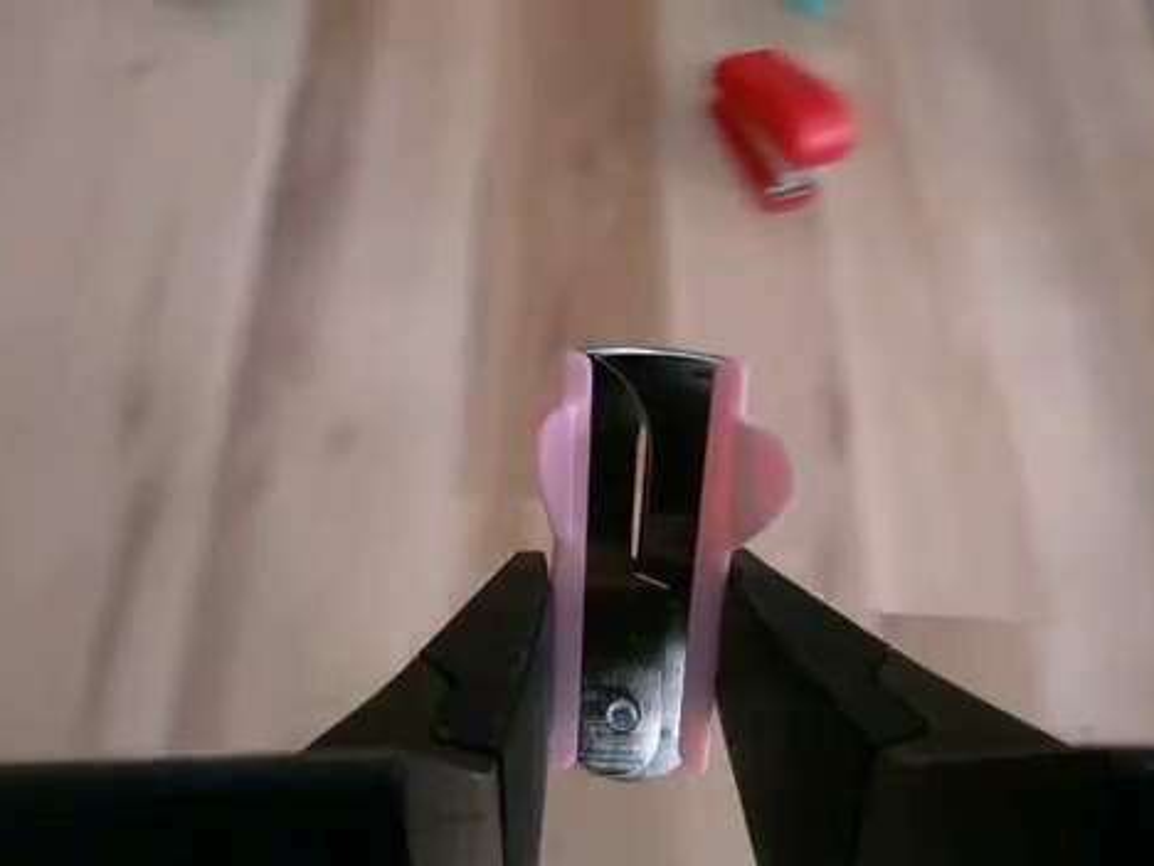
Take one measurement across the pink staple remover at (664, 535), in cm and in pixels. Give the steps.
Actual size ≈ 5.0 cm
Opposite edges: (664, 351), (664, 773)
Size in pixels = 773 − 351 = 422 px
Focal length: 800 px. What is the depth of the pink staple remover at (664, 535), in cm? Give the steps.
Distance = focal length × actual size / size in pixels = 800 × 5.0 / 422 = 9.5 cm
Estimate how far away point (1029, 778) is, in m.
0.04
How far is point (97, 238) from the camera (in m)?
0.16
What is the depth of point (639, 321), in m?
0.18
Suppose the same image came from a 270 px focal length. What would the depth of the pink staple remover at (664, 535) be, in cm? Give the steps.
Distance = focal length × actual size / size in pixels = 270 × 5.0 / 422 = 3.2 cm
